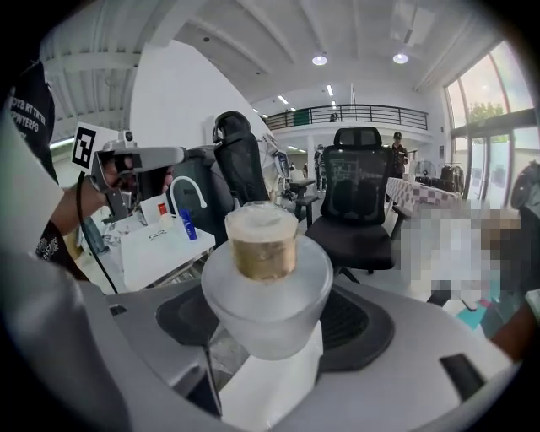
The surface at (356, 251) appears at a camera distance of 21.6 inches.
The surface at (362, 133) has a depth from the camera of 28.6 inches.
From the viewpoint of this photo, the surface at (267, 129) is 154.3 inches away.
From the viewpoint of this photo, the surface at (348, 113) is 159.1 inches away.
Between the surface at (359, 147) and the surface at (314, 127), the more distant from the lens is the surface at (314, 127).
Between the surface at (314, 127) and the surface at (175, 185), the distance is 236.0 inches.
